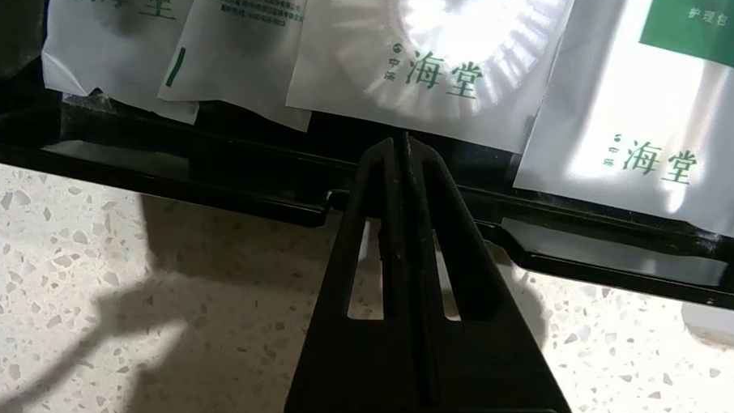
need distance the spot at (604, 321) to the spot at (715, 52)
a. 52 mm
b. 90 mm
b

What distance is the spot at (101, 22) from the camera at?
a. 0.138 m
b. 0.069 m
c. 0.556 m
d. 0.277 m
a

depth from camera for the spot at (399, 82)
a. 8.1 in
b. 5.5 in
b

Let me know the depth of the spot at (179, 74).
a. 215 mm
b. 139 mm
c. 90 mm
b

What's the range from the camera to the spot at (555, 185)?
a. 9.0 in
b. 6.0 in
b

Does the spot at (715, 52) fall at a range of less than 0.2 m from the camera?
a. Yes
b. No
a

